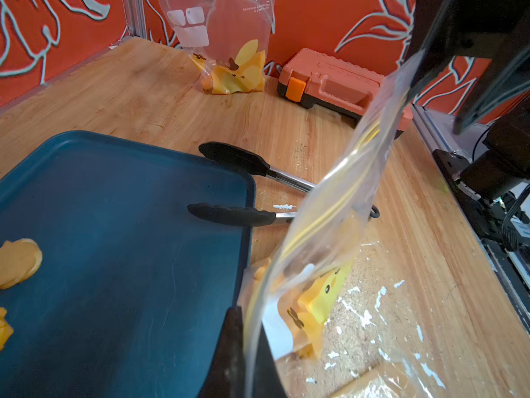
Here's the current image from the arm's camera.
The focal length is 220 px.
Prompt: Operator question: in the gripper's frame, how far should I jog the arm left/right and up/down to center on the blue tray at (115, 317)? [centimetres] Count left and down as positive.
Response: [10.9, 8.2]

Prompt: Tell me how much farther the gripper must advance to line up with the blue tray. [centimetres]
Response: 5.9

